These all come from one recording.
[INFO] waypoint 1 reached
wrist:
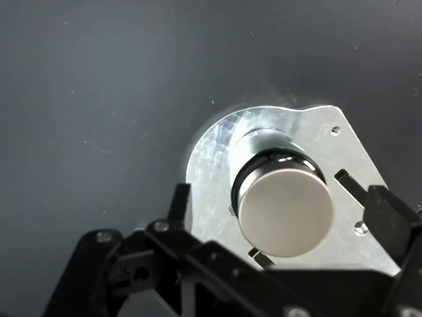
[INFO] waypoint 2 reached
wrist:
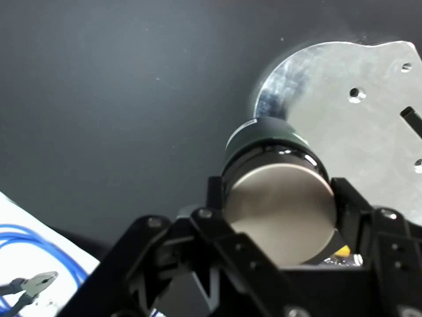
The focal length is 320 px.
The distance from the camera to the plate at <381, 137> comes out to 31.0 centimetres.
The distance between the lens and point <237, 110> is 34.1 centimetres.
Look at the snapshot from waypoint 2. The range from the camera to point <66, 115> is 36.8 centimetres.
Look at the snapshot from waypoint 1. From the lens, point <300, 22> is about 28.5 centimetres away.
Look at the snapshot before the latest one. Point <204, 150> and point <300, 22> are 14.2 centimetres apart.
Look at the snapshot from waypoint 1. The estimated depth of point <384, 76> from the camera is 29.0 centimetres.
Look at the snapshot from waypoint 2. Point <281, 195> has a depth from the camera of 15.2 centimetres.
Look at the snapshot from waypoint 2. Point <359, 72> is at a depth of 29.2 centimetres.
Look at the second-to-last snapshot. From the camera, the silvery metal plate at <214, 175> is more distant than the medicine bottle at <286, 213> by 12.2 centimetres.
